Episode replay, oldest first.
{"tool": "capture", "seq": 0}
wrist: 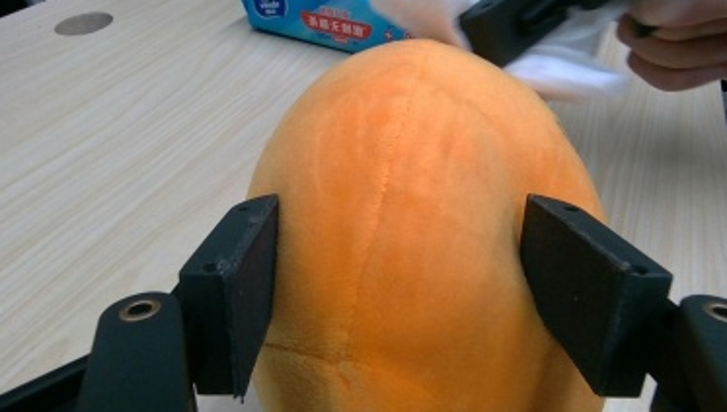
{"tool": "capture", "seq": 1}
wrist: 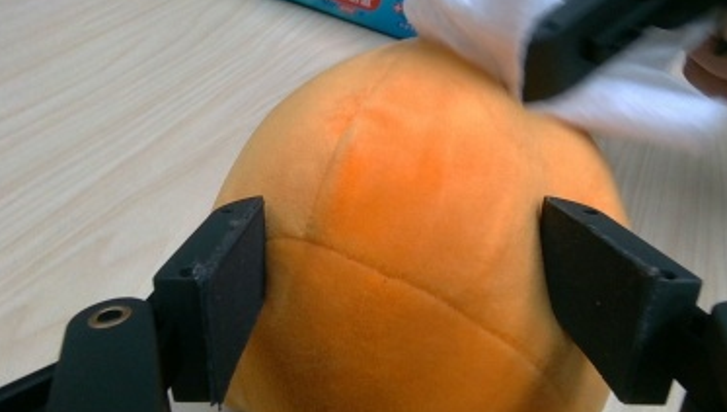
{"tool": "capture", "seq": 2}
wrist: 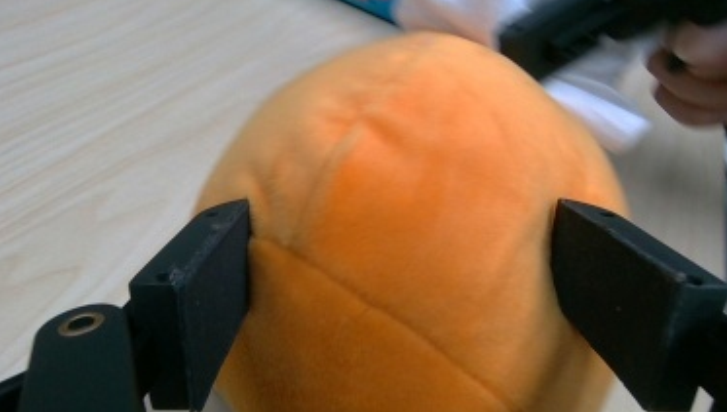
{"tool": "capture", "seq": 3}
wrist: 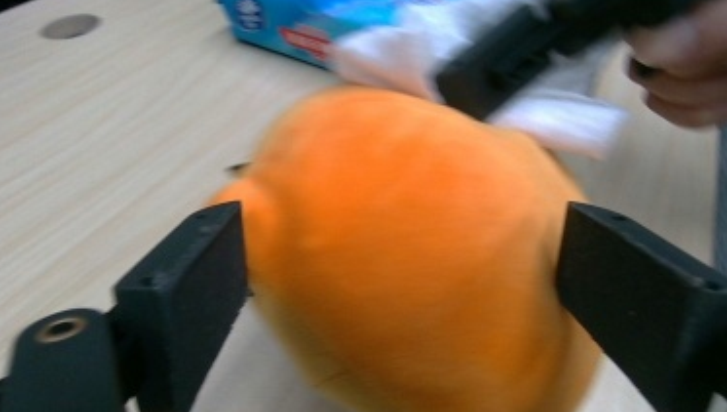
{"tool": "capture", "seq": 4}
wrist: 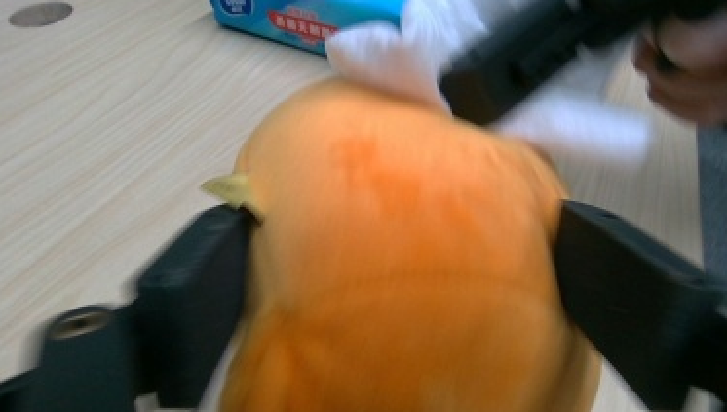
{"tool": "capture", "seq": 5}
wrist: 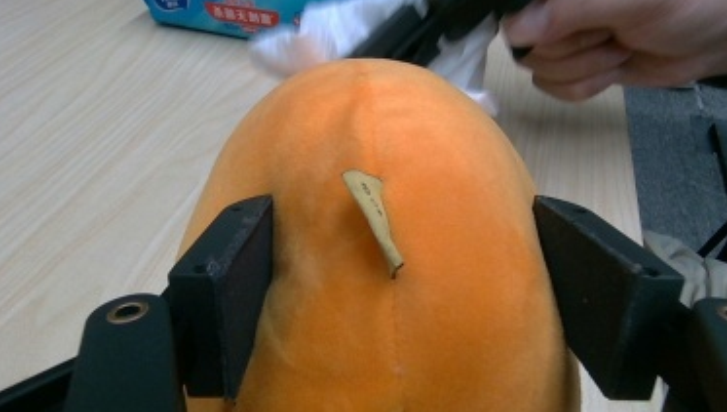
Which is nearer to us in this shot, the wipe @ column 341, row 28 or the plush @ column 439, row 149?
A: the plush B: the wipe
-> A: the plush
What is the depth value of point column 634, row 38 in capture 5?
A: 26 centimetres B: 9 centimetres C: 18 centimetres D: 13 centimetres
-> C: 18 centimetres
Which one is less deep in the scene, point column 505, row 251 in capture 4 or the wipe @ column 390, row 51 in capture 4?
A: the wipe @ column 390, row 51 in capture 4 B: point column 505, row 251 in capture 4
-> B: point column 505, row 251 in capture 4
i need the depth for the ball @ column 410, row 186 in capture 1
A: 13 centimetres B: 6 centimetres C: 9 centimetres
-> C: 9 centimetres
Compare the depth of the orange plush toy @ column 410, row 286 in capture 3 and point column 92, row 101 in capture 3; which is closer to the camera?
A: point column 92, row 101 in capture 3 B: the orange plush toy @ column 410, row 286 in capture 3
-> B: the orange plush toy @ column 410, row 286 in capture 3
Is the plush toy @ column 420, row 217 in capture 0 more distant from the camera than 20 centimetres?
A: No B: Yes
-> A: No
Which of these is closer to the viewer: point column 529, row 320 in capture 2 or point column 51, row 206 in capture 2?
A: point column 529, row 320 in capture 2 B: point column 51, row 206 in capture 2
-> A: point column 529, row 320 in capture 2
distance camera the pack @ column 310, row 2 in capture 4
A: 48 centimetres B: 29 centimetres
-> B: 29 centimetres
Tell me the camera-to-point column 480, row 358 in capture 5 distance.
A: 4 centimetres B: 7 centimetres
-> B: 7 centimetres
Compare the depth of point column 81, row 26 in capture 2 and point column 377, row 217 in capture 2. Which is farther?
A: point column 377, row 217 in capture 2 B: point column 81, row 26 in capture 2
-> B: point column 81, row 26 in capture 2
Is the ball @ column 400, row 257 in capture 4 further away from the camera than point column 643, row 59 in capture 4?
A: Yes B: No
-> B: No
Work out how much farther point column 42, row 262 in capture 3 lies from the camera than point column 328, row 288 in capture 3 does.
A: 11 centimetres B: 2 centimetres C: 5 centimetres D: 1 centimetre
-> A: 11 centimetres
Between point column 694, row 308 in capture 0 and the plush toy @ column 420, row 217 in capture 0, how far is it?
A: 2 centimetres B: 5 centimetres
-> B: 5 centimetres
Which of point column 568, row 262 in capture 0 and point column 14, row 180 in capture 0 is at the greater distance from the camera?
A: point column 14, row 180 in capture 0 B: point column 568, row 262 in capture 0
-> A: point column 14, row 180 in capture 0
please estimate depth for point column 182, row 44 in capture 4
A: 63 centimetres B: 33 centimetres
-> B: 33 centimetres
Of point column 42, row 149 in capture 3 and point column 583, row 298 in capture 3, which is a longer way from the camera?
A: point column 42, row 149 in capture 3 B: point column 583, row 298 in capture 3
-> A: point column 42, row 149 in capture 3
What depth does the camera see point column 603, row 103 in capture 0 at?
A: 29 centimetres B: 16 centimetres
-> A: 29 centimetres
